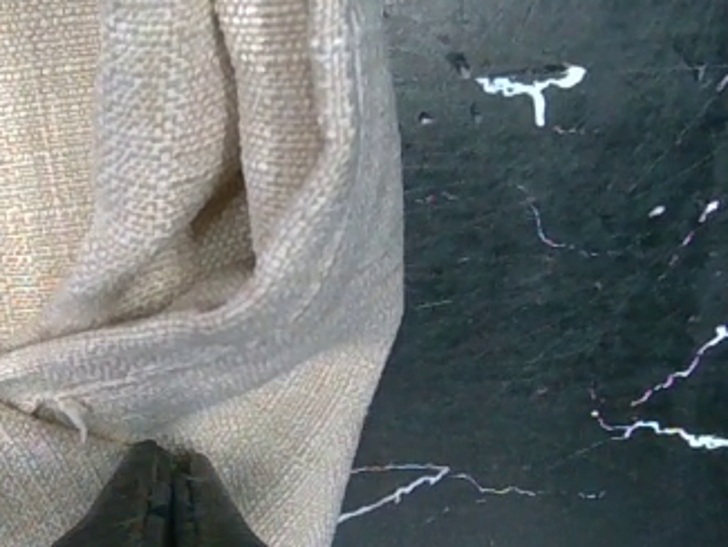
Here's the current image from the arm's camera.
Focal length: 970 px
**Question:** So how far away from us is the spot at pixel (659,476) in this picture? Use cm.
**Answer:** 17.7 centimetres

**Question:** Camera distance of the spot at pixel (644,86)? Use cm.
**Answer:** 15.7 centimetres

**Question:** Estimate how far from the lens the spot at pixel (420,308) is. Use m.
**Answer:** 0.157 metres

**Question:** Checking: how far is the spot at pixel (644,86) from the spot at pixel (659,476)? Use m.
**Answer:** 0.067 metres

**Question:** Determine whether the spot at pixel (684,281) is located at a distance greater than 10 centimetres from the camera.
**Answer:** yes

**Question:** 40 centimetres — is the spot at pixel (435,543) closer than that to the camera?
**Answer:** yes

